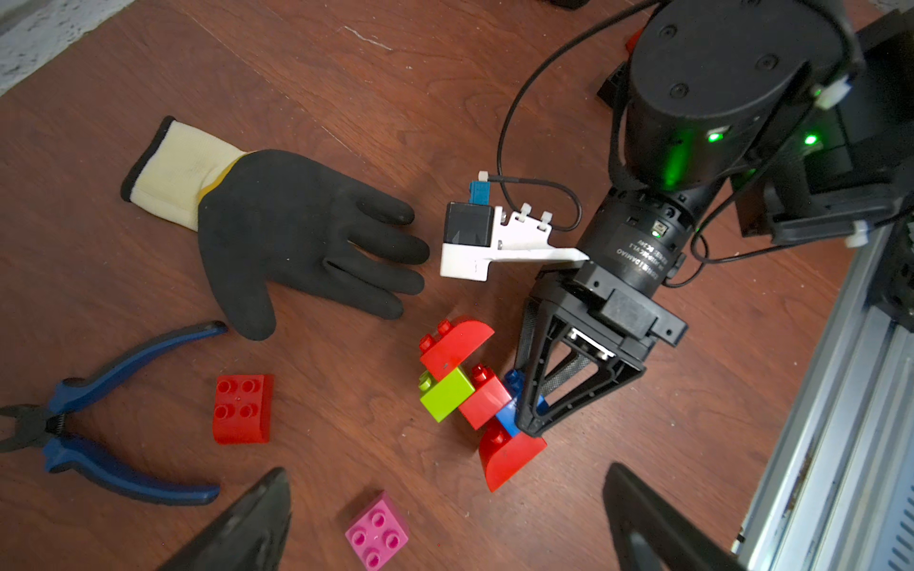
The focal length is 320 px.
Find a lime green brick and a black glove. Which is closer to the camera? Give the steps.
Lime green brick: at (446, 401), depth: about 21.2 cm
Black glove: at (297, 232), depth: about 25.6 cm
Comparison: 21.2 < 25.6
Closer: lime green brick
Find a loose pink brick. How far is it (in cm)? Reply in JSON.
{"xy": [377, 536], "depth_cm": 22.2}
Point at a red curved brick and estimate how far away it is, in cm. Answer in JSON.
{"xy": [455, 344], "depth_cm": 21.2}
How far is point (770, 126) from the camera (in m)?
0.154
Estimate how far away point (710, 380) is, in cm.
29.0
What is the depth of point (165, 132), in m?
0.266
